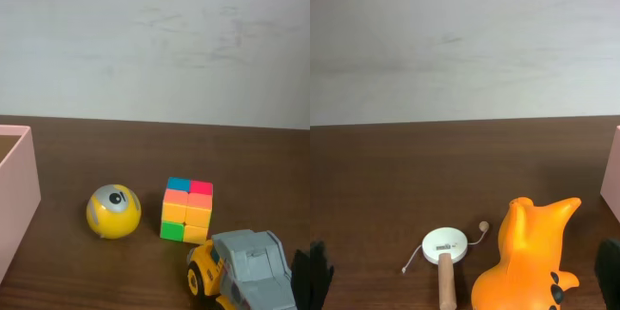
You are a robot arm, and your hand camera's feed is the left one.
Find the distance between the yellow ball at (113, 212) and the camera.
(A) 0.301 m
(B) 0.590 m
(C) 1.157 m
(A)
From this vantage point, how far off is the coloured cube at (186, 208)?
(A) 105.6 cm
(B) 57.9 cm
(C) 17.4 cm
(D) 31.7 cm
(D)
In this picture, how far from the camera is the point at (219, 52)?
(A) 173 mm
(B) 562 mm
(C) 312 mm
(B)
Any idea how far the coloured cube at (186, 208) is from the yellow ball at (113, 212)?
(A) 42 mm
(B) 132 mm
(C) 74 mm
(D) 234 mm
(C)
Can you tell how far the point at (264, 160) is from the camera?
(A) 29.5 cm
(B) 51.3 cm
(B)
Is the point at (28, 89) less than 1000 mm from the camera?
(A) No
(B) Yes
(B)
